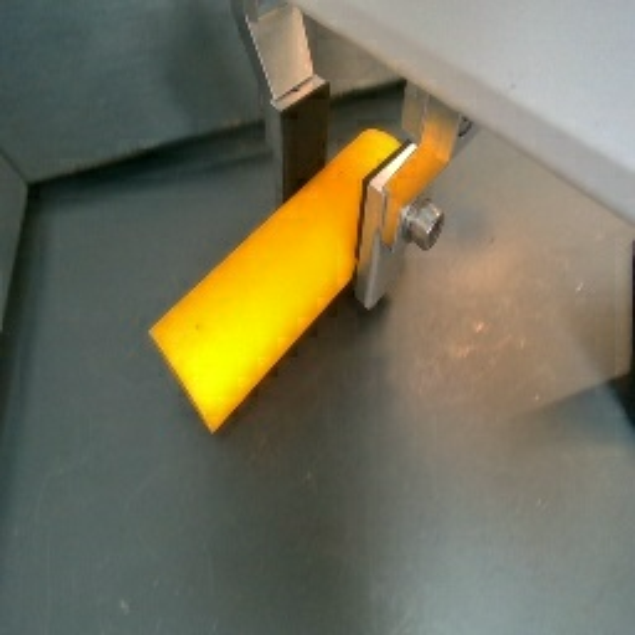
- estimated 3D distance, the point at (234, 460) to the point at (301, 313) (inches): 1.7
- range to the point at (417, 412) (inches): 5.1
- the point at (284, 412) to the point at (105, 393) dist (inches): 2.6
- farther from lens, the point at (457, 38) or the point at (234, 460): point at (234, 460)
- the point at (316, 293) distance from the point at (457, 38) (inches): 3.2
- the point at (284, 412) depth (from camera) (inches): 5.2
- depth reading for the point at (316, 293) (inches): 5.3
